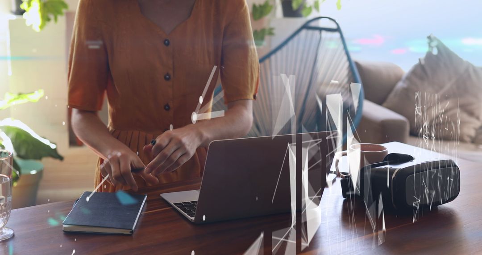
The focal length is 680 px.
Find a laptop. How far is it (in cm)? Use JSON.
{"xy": [254, 176], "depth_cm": 128.9}
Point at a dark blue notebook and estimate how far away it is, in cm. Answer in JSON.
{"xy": [105, 213], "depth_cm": 132.0}
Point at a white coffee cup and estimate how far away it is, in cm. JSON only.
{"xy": [364, 155], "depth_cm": 151.6}
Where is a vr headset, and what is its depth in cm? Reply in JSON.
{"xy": [406, 182], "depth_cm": 137.6}
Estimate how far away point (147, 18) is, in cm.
177.9
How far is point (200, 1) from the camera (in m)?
1.820
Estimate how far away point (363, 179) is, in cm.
142.5
